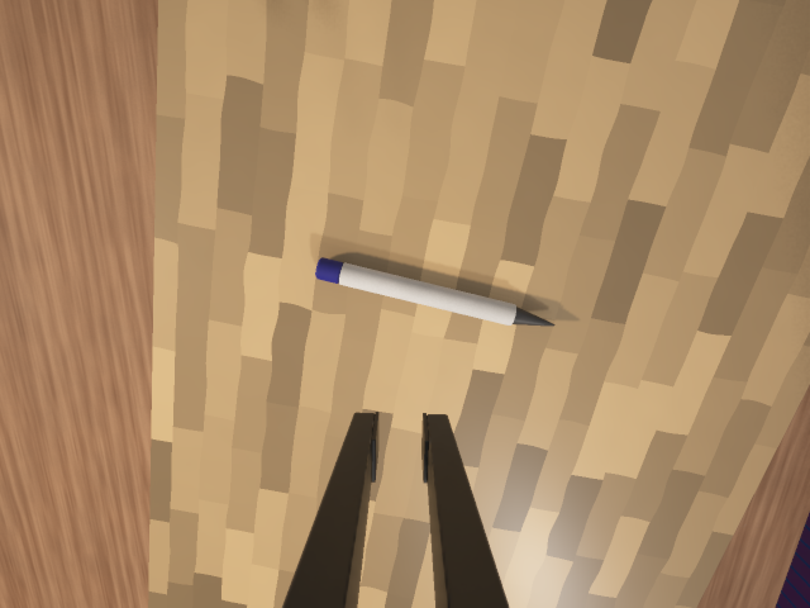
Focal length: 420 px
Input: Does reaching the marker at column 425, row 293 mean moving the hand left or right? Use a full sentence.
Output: To center on the marker at column 425, row 293, the arm must translate right.
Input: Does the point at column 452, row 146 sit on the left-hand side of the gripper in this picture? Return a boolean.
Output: false
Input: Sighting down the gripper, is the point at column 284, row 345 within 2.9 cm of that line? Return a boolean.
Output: false
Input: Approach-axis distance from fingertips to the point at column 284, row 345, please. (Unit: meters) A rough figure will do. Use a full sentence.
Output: The along-axis distance from the fingertips to the point at column 284, row 345 works out to 0.11 m.
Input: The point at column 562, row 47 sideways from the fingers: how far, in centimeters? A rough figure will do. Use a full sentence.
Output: Laterally, the point at column 562, row 47 lies away from the gripper tips by 7 cm to the right.
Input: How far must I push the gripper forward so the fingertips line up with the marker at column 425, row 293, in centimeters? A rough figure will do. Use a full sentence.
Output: The marker at column 425, row 293 lies ahead of the gripper tips, along the gripper axis, by 9 cm.
